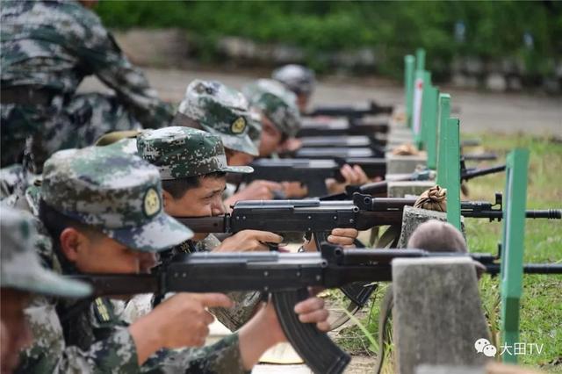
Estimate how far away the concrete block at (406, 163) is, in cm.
1327.0
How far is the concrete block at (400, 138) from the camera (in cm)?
1905.7
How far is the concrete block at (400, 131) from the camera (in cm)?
2080.3
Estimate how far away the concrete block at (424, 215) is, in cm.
852.5
